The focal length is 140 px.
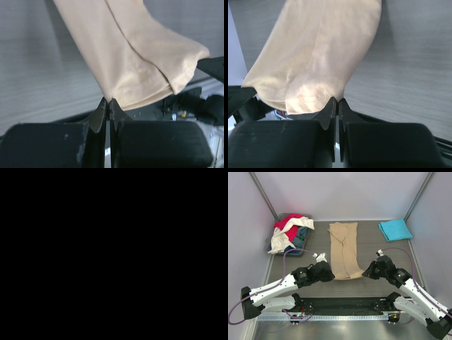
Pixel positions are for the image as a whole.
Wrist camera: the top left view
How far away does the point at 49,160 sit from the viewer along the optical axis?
0.028m

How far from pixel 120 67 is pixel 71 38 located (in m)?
0.130

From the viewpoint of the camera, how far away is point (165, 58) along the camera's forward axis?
220mm

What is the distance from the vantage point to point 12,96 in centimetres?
24.0

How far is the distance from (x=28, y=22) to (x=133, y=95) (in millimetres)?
210

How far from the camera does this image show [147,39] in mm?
248

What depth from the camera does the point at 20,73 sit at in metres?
0.238

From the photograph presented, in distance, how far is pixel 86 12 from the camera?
0.227m

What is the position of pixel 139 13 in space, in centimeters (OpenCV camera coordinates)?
(5.6, -14.7, 28.4)

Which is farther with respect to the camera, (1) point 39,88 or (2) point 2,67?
(1) point 39,88

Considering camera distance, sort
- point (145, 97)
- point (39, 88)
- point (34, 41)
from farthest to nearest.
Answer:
1. point (39, 88)
2. point (34, 41)
3. point (145, 97)

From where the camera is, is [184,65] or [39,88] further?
[39,88]

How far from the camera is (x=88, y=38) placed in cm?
20.6

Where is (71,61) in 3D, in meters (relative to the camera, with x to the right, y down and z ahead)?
(-0.082, -0.047, 0.275)

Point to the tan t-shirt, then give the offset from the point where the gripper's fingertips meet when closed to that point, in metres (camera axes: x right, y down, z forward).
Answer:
(133, 59), offset (0.037, -0.059, 0.073)

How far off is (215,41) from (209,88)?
0.183 metres

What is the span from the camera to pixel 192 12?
0.409 m

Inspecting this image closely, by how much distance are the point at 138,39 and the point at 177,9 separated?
0.226 metres
